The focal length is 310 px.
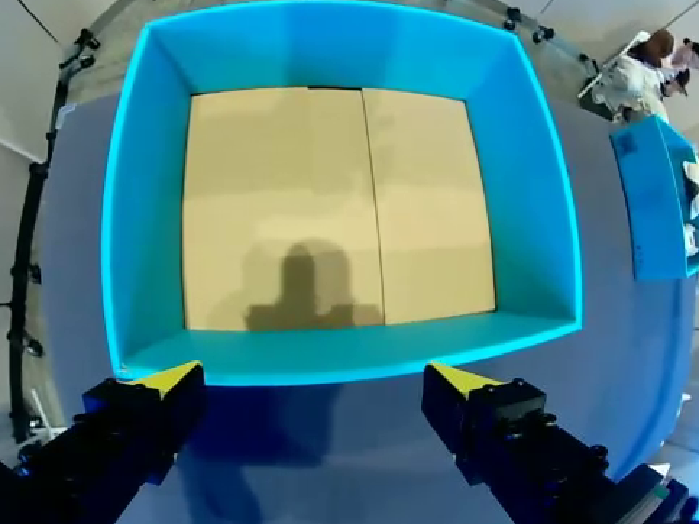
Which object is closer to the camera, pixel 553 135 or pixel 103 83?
pixel 553 135

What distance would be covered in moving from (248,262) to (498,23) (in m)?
2.197

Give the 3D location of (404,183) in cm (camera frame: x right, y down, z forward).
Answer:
(6.3, -8.8, 33.6)

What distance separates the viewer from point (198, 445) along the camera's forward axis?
0.284 meters

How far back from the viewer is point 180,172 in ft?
0.938

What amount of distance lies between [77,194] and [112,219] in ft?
0.746

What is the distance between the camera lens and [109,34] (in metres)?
0.973

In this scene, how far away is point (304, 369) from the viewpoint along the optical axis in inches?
7.18

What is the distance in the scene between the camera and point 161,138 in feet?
0.764

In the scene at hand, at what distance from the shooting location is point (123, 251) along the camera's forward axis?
0.572 ft

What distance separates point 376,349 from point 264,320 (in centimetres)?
13.3

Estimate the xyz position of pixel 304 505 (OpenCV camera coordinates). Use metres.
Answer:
(-0.047, 0.315, 0.299)

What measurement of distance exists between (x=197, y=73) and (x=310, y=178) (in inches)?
7.14

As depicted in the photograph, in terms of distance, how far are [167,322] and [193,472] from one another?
21.4cm

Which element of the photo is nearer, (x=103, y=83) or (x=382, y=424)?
(x=382, y=424)

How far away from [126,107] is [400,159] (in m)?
0.284

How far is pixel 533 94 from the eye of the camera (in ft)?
0.751

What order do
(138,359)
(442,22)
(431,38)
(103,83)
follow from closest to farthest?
1. (138,359)
2. (442,22)
3. (431,38)
4. (103,83)

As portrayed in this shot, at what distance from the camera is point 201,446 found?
28.4cm

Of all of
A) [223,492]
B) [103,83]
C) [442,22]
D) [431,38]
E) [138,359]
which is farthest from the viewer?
[103,83]

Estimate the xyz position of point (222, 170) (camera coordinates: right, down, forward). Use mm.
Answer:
(-137, -100, 303)

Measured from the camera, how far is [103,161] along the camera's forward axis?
280 mm
